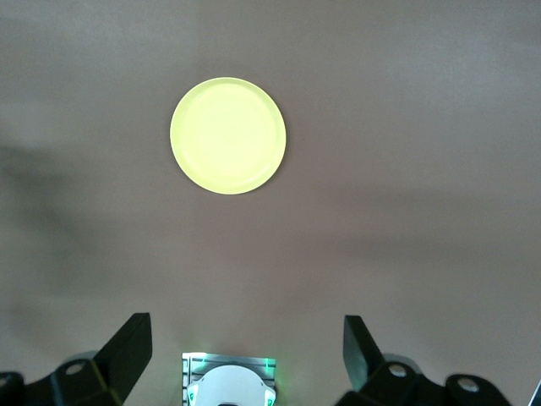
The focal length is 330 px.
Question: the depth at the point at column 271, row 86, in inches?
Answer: About 20.3 inches

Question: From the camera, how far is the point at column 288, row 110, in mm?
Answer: About 527 millimetres

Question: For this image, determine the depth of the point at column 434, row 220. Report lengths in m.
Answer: About 0.584 metres

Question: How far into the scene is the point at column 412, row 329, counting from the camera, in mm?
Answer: About 655 millimetres

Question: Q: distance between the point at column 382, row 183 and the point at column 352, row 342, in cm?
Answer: About 47.0 centimetres

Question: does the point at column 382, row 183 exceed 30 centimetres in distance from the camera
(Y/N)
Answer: Y

